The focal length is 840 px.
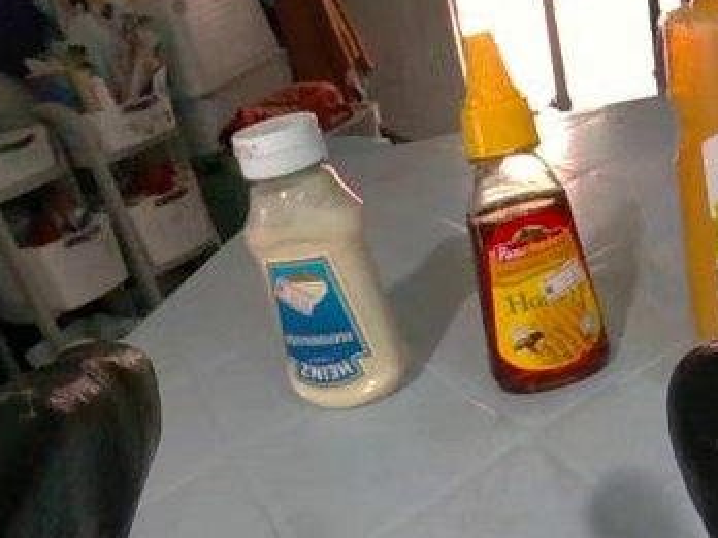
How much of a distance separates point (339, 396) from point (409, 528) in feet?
0.352

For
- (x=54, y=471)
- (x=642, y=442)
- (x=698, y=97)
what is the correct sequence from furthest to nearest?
(x=642, y=442)
(x=698, y=97)
(x=54, y=471)

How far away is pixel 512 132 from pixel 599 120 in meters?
0.467

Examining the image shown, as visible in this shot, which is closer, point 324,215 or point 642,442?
point 642,442

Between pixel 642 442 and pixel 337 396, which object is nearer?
pixel 642 442

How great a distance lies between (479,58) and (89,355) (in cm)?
29.0

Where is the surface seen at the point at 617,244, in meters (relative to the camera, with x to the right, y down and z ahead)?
(0.160, -0.015, 0.522)

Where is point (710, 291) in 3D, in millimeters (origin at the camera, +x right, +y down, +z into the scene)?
(135, 9, 322)

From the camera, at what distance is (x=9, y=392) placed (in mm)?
79

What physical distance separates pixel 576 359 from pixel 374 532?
0.123 metres

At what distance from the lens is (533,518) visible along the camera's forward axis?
312 mm

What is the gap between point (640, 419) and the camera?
0.350m

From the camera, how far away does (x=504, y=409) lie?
0.388 meters

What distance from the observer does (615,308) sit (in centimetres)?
44.7

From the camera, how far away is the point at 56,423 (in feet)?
0.248

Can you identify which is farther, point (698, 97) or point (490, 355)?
point (490, 355)

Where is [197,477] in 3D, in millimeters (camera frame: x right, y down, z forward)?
(-79, 101, 407)

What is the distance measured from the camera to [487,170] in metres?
0.366

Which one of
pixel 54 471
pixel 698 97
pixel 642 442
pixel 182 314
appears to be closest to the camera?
pixel 54 471

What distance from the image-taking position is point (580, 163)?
0.687 metres

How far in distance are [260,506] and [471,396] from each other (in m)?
0.113

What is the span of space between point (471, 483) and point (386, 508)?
36mm

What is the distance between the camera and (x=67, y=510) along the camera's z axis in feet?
0.246
